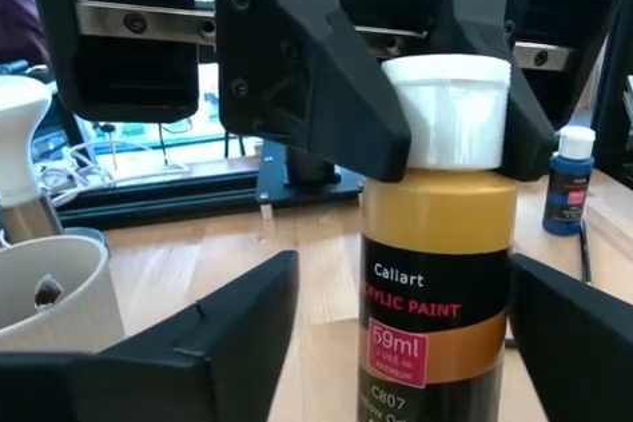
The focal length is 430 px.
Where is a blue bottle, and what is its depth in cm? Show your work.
Position in the image: (570, 180)
Endpoints: (558, 234), (579, 126)
Span in the image = √((579 − 558)² + (234 − 126)²) = 110 px
Real span ≈ 10.2 cm
Distance from the camera = focal length × real span ÷ span in the image = 430 × 10.2 ÷ 110 = 39.9 cm
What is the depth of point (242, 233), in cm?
44.8
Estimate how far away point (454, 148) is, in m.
0.09
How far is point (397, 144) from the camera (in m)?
0.09
